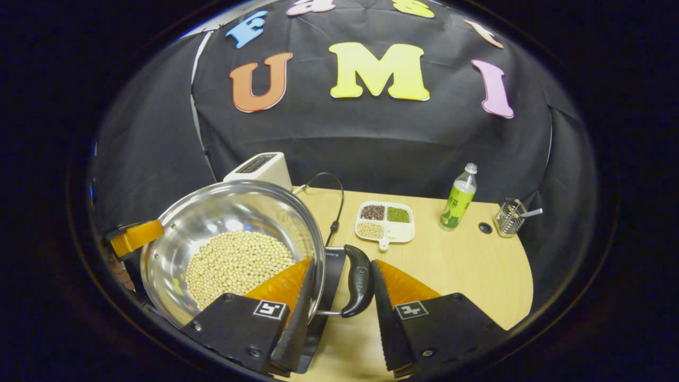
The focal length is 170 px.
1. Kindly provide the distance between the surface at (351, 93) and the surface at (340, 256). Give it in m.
0.594 m
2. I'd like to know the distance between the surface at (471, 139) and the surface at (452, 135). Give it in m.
0.094 m
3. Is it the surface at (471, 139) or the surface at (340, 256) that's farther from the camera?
the surface at (471, 139)
